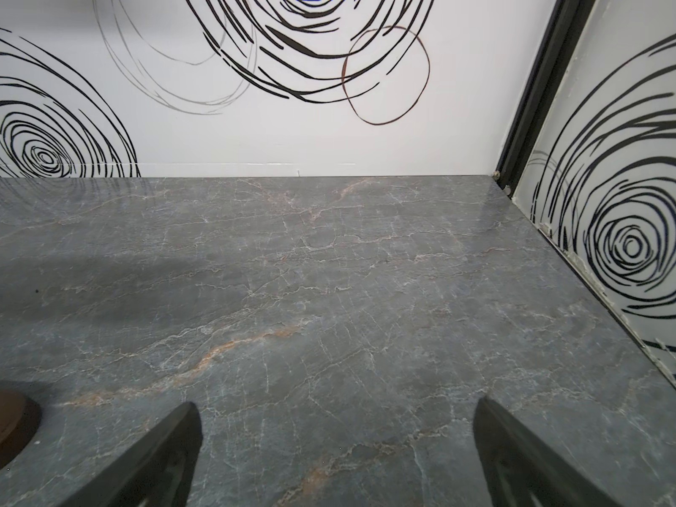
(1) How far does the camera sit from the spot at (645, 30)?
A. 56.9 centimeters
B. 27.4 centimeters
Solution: B
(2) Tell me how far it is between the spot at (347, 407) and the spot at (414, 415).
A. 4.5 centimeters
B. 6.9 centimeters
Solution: A
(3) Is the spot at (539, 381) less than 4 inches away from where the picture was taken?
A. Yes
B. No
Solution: B
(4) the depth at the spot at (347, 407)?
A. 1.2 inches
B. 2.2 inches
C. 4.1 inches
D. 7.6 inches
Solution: D
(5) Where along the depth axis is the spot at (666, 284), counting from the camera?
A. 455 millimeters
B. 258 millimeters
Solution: B
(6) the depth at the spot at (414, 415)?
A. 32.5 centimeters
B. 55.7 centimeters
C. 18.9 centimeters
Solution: C
